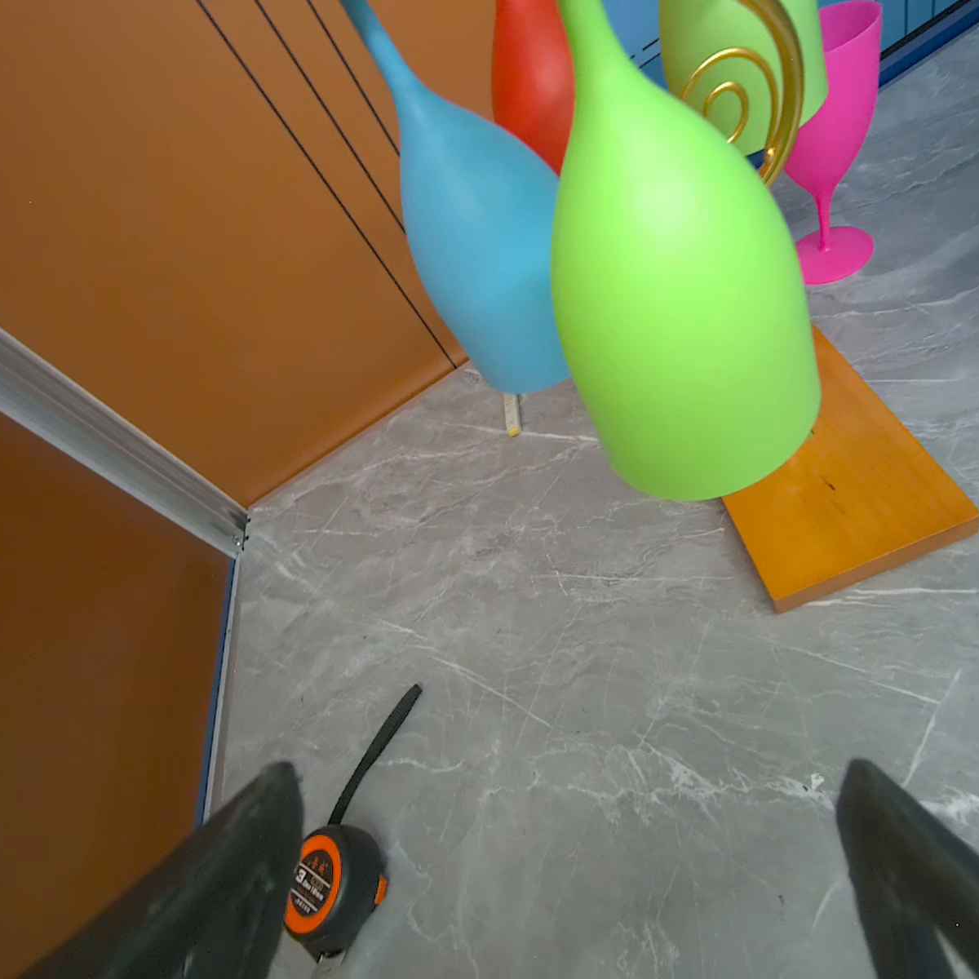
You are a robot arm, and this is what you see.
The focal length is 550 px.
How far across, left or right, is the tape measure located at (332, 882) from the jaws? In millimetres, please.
Around 136 millimetres left.
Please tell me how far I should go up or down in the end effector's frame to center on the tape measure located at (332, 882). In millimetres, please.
The gripper should go 249 millimetres down.
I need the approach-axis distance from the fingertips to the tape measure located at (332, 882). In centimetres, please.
12.7 centimetres in the pointing direction.
